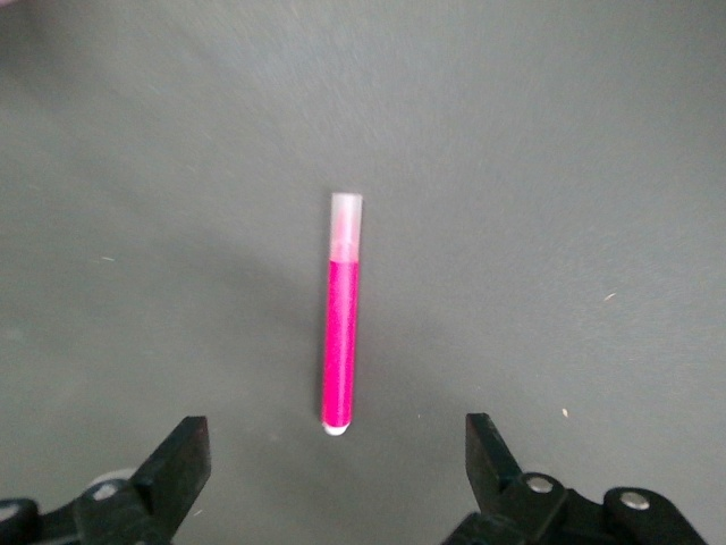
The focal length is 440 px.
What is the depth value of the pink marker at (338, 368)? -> I'd estimate 23.9 cm.
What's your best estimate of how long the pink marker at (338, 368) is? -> 13.5 cm, roughly.
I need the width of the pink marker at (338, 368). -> About 1.5 cm.
